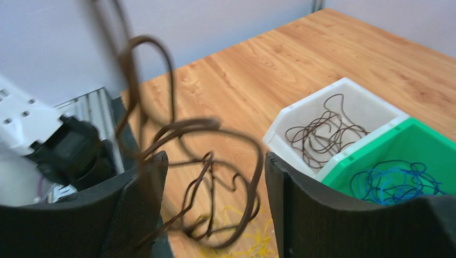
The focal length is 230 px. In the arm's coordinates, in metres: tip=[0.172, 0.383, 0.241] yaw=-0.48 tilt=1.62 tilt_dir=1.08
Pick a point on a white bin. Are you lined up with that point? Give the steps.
White bin: at (369, 111)
Spot straight below the gripper: (241, 256)
Error right in the picture ≈ 0.226 m
Error up in the picture ≈ 0.191 m
Picture right, in the arm's axes = (cos(yaw), sin(yaw)) = (cos(-0.48), sin(-0.48)) = (0.887, -0.462)
Picture up, in the arm's axes = (-sin(yaw), cos(yaw)) = (0.462, 0.887)
Move = error right × picture right + error up × picture up = 0.226 × (0.887, -0.462) + 0.191 × (0.462, 0.887) = (0.289, 0.065) m
New position = tip + move = (0.172, 0.383) + (0.289, 0.065) = (0.461, 0.448) m
Distance to move = √(0.289² + 0.065²) = 0.296 m
Lined up (within 0.02 m)? 0.296 ≥ 0.02, so no
